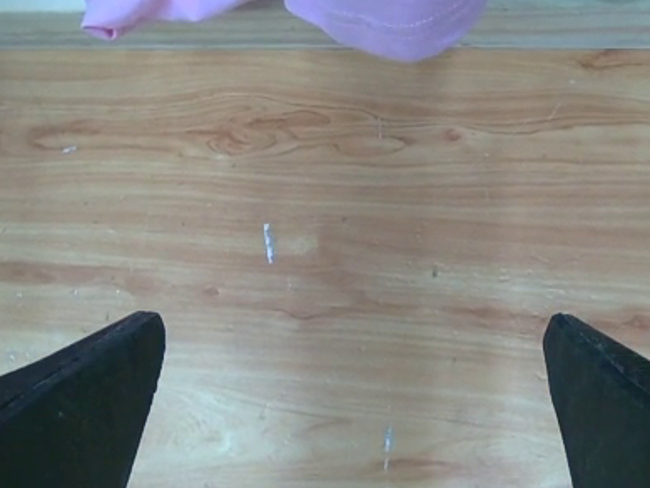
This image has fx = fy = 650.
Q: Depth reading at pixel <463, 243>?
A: Roughly 0.399 m.
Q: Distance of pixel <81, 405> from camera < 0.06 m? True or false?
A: false
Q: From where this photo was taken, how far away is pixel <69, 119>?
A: About 0.463 m.
